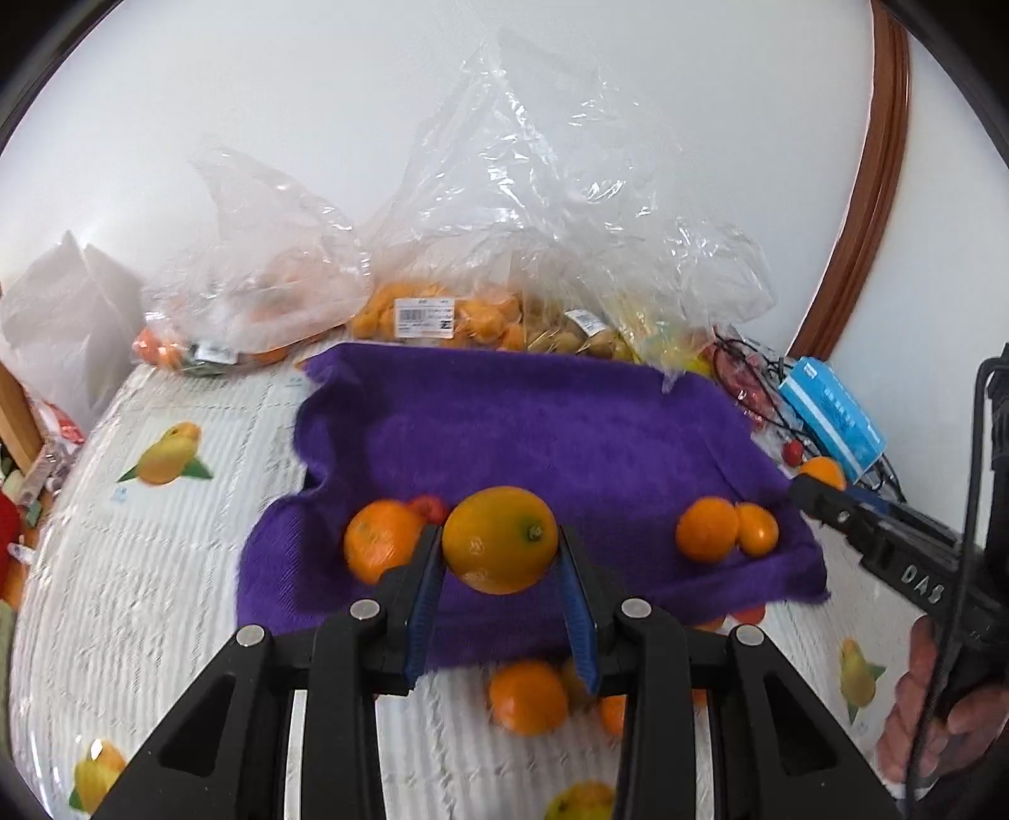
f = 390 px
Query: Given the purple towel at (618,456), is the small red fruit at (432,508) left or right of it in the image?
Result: left
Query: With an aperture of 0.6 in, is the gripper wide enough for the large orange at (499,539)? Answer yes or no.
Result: No.
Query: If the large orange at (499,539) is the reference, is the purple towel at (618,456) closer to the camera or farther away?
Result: farther
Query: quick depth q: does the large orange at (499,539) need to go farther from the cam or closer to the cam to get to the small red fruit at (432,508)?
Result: farther
